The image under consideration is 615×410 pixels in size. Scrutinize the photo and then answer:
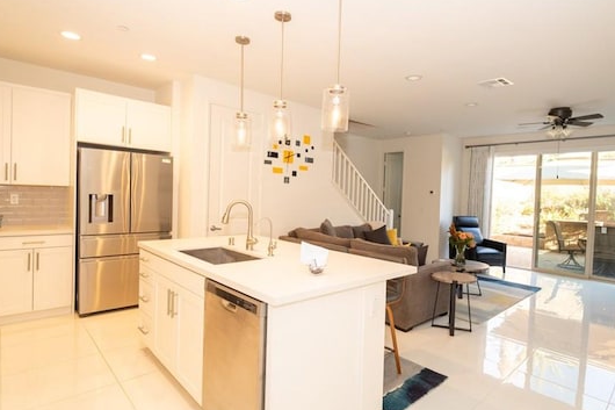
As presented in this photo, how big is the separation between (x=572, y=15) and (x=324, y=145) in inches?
144

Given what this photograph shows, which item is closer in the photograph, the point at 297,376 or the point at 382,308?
the point at 297,376

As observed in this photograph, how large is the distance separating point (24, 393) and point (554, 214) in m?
7.73

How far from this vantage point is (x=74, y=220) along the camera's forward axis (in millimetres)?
3868

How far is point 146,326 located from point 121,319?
1194 mm

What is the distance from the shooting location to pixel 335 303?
6.32 feet

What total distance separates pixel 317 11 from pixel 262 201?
2803 millimetres

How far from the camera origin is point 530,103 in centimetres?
460

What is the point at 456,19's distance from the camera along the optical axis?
2.55m

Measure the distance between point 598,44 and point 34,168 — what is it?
5496mm

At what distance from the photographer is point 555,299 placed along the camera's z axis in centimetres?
486

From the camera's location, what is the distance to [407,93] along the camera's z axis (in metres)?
4.49

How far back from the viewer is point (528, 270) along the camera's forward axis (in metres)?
6.71

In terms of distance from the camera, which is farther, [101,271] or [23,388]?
[101,271]

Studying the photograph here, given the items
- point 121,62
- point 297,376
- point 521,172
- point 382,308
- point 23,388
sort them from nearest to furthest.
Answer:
point 297,376 → point 382,308 → point 23,388 → point 121,62 → point 521,172

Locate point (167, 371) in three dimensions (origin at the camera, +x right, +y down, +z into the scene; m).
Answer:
(-1.05, 1.26, 2.74)

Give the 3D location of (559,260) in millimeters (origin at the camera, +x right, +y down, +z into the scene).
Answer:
(4812, 1062, 6435)

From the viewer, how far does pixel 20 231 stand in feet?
12.2

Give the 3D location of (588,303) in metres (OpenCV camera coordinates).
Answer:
(3.89, 1.36, 4.65)

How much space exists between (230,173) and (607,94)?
4724mm

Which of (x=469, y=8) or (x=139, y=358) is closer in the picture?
(x=469, y=8)

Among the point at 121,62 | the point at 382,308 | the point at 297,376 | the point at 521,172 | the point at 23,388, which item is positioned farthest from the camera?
the point at 521,172

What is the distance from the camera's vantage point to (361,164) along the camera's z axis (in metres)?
7.97
